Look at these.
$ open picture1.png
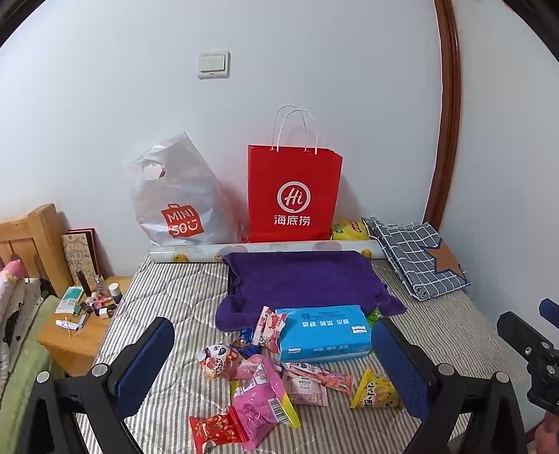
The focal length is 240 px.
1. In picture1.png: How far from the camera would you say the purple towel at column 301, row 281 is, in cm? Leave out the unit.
53.2
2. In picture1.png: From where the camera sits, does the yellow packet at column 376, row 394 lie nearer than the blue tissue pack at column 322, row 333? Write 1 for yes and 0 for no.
1
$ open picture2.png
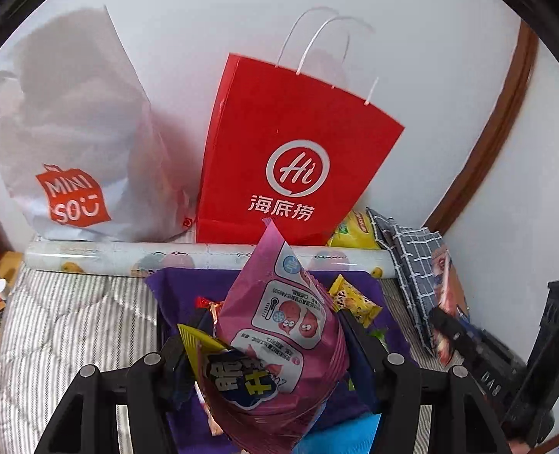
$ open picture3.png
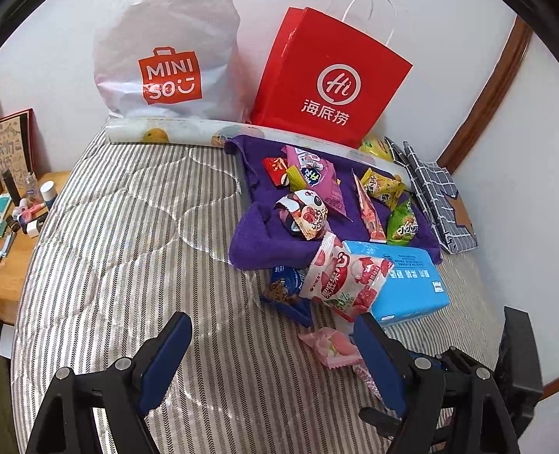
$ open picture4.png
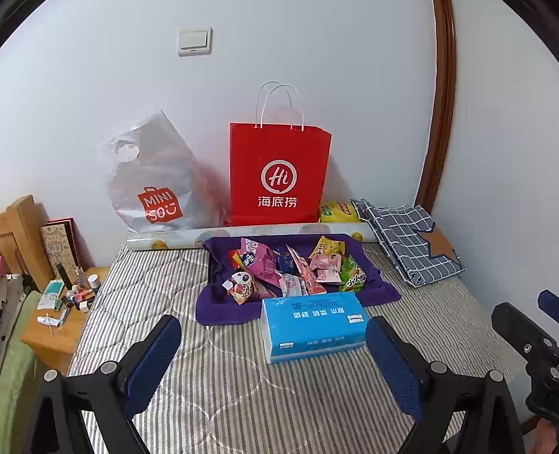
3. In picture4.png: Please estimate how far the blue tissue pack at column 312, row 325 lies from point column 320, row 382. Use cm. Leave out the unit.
8.7
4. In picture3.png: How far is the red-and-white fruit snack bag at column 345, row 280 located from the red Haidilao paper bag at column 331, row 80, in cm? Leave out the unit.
35.4
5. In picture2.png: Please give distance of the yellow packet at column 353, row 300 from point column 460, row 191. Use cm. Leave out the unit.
55.4
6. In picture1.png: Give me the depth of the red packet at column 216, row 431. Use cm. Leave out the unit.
20.0
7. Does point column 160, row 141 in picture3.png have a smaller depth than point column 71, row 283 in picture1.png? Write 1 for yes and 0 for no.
1
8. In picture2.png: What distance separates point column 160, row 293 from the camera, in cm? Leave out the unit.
22.7
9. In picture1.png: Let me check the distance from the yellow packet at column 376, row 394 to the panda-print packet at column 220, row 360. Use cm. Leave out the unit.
22.5
